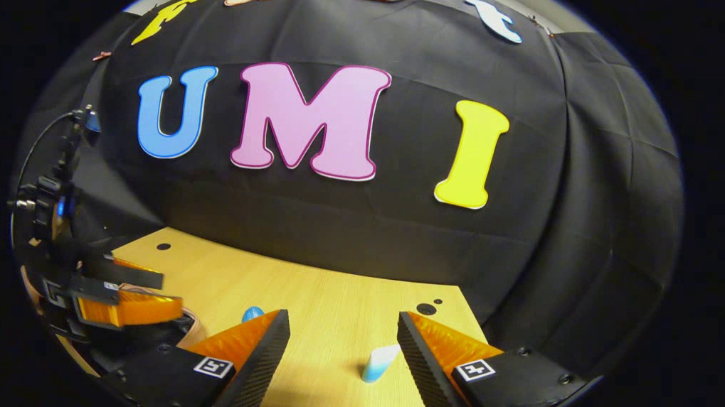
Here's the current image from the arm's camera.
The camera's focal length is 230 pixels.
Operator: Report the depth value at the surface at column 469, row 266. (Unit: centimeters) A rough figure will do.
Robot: 64 cm
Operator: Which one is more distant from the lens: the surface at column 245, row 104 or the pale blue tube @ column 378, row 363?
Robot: the surface at column 245, row 104
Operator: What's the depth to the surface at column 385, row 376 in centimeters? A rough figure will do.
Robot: 30 cm
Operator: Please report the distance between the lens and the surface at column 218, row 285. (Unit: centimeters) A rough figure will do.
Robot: 44 cm
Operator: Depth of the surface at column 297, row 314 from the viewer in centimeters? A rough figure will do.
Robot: 44 cm
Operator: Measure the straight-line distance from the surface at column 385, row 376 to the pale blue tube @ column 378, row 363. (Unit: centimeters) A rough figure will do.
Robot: 11 cm
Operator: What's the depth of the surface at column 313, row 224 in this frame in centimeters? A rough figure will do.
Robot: 58 cm
